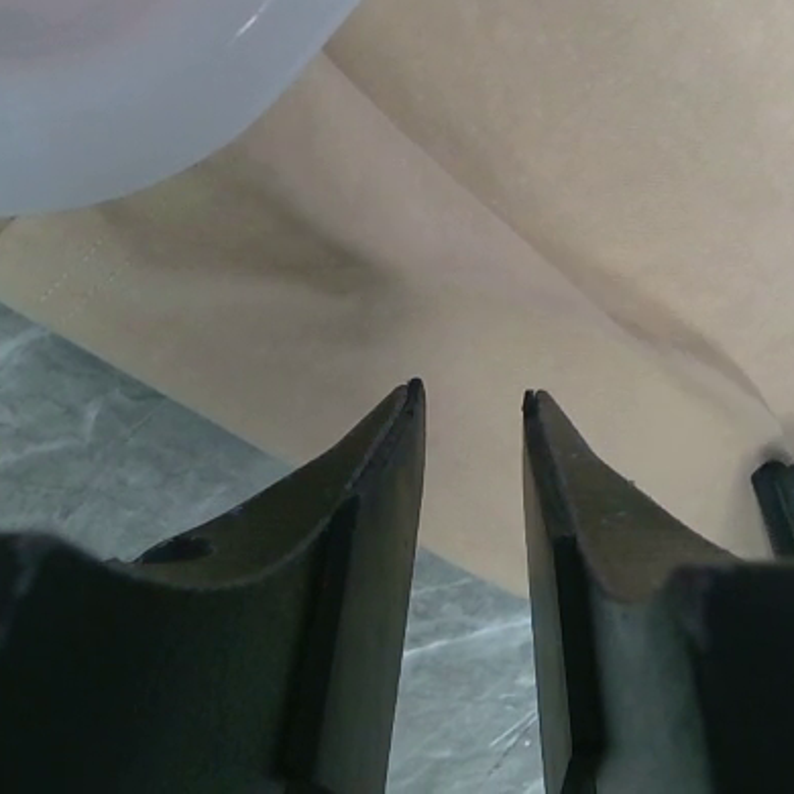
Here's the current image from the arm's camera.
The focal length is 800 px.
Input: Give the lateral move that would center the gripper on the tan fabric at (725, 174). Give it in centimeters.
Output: right 8.1 cm
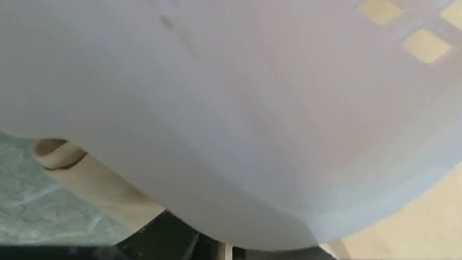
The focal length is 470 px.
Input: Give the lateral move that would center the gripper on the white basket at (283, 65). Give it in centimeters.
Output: right 1.3 cm
